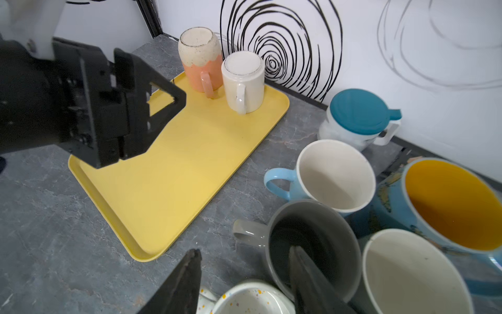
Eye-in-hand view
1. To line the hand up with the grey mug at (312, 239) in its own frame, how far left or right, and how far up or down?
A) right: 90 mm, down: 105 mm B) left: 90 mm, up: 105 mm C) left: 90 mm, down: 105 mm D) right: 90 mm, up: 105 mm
A
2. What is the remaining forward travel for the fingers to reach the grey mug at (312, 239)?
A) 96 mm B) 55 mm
A
